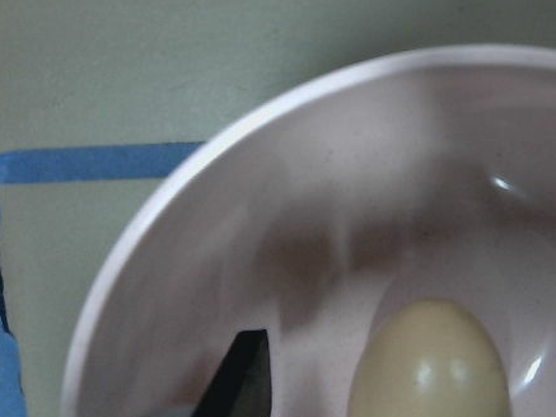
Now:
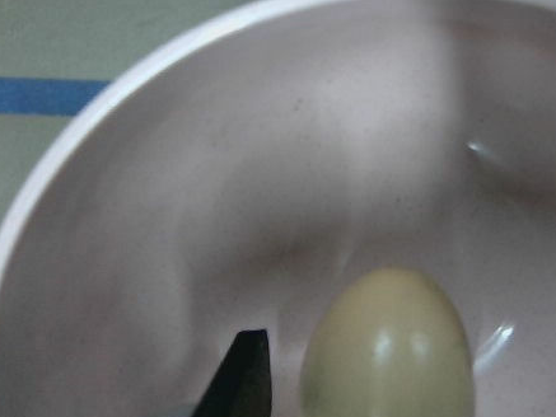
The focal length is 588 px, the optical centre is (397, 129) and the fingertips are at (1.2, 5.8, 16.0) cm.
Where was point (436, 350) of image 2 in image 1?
[473, 374]
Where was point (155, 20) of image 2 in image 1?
[187, 84]
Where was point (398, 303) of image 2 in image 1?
[436, 333]
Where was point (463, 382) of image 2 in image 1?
[501, 402]
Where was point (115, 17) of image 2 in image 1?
[148, 84]
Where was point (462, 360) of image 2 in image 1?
[498, 382]
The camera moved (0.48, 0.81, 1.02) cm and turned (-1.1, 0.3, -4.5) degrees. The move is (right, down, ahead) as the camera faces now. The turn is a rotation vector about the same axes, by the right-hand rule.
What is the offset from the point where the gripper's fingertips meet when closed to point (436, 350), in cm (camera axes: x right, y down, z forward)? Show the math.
Same point in image 1: (473, 374)
Lens distortion: small
With the camera's turn undone = (473, 374) rotated by (1.1, -0.3, 4.5) degrees = (450, 366)
Shift in y = 366 − 350 = 16 px
Pixels from centre = 366 − 129 = 237 px
Depth = (focal length × move down − pixels from centre × move ahead) ÷ shift = (588 × 0.81 − 237 × 1.02) ÷ 16 = (476.28 − 241.74) ÷ 16 = 234.54 ÷ 16 = 14.7 cm
Right of the camera = (x − centre x) × depth ÷ focal length = (436 − 397) × 14.7 ÷ 588 = 1.0 cm
Down from the camera = (y − centre y) × depth ÷ focal length = (350 − 129) × 14.7 ÷ 588 = 5.5 cm
Offset = (right, down, depth) − fingertips = (1.0, 5.5, 14.7) − (1.2, 5.8, 16.0) = (-0.2, -0.3, -1.3) cm
Is that point where the fingertips would close? yes
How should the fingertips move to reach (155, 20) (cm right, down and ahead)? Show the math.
Same point in image 1: (187, 84)
Lens distortion: small
With the camera's turn undone = (187, 84) rotated by (1.1, -0.3, 4.5) degrees = (188, 56)
Shift in y = 56 − 20 = 36 px
Pixels from centre = 56 − 129 = -73 px
Depth = (focal length × move down − pixels from centre × move ahead) ÷ shift = (588 × 0.81 − (-73) × 1.02) ÷ 36 = (476.28 − (-74.46)) ÷ 36 = 550.74 ÷ 36 = 15.3 cm
Right of the camera = (x − centre x) × depth ÷ focal length = (155 − 397) × 15.3 ÷ 588 = -6.3 cm
Down from the camera = (y − centre y) × depth ÷ focal length = (20 − 129) × 15.3 ÷ 588 = -2.8 cm
Offset = (right, down, depth) − fingertips = (-6.3, -2.8, 15.3) − (1.2, 5.8, 16.0) = (-7.5, -8.6, -0.7) cm
Is that point where the fingertips would close? no
